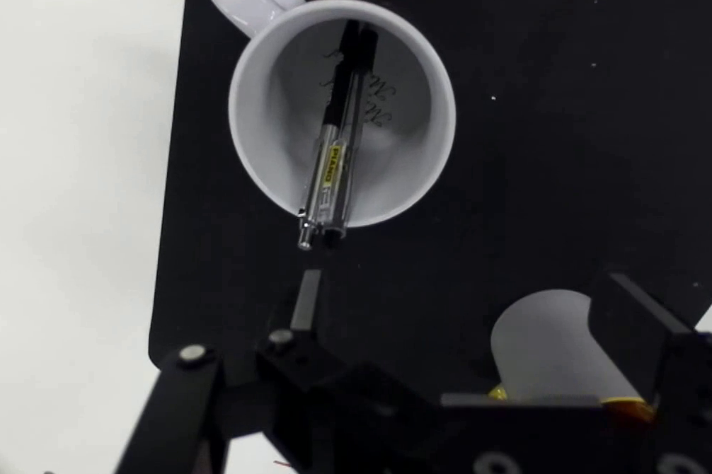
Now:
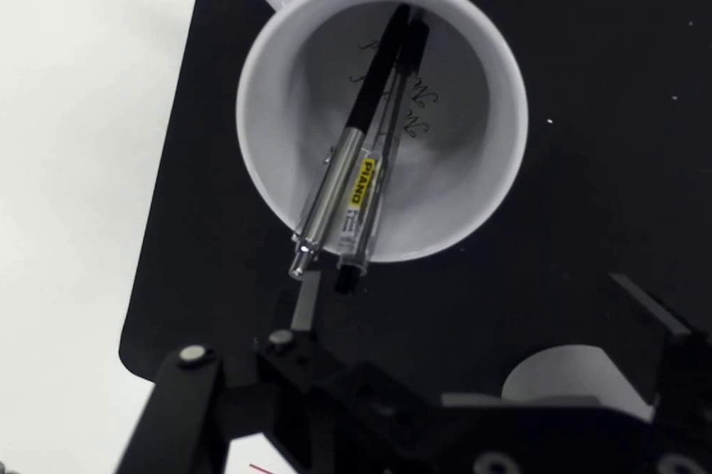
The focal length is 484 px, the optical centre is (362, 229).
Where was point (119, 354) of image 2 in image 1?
[148, 354]
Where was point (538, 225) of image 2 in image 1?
[495, 189]
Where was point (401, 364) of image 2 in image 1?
[398, 327]
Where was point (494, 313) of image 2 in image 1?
[470, 270]
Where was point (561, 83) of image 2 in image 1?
[495, 66]
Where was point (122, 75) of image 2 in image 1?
[126, 106]
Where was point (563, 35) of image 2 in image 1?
[490, 26]
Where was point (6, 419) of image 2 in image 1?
[54, 427]
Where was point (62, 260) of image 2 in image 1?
[90, 274]
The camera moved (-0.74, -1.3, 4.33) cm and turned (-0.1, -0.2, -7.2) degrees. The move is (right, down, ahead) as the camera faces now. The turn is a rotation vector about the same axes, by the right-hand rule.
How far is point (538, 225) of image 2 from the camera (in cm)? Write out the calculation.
Same point in image 1: (495, 189)
Lens distortion: small
With the camera's turn undone = (495, 189) rotated by (0.1, 0.2, 7.2) degrees = (501, 205)
Shift in x = 501 - 538 = -37 px
Pixels from centre = 501 - 362 = 139 px
Depth = (focal length * move right - pixels from centre * move ahead) / shift = (484 * (-0.74) - 139 * 4.33) / (-37) = (-358.16 - 601.87) / (-37) = -960.03 / (-37) = 25.9 cm
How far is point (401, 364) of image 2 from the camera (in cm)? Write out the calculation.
Same point in image 1: (398, 327)
Lens distortion: small
With the camera's turn undone = (398, 327) rotated by (0.1, 0.2, 7.2) degrees = (387, 330)
Shift in y = 330 - 364 = -34 px
Pixels from centre = 330 - 229 = 101 px
Depth = (focal length * move down - pixels from centre * move ahead) / shift = (484 * (-1.3) - 101 * 4.33) / (-34) = (-629.2 - 437.33) / (-34) = -1066.53 / (-34) = 31.4 cm
